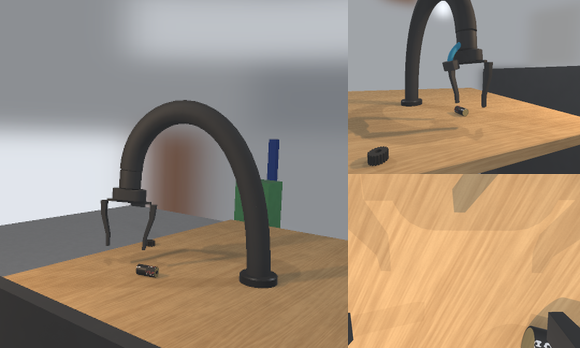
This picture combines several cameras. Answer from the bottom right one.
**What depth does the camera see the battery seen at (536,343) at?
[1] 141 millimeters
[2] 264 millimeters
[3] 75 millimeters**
[1] 141 millimeters

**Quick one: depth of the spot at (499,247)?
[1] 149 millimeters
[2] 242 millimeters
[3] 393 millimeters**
[1] 149 millimeters

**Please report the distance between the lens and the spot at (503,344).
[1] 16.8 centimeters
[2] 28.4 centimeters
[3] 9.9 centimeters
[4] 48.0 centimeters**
[1] 16.8 centimeters

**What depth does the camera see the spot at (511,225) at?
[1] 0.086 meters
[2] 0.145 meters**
[2] 0.145 meters

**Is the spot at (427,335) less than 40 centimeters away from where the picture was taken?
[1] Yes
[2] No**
[1] Yes

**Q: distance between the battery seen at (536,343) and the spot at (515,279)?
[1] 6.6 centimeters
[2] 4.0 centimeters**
[2] 4.0 centimeters

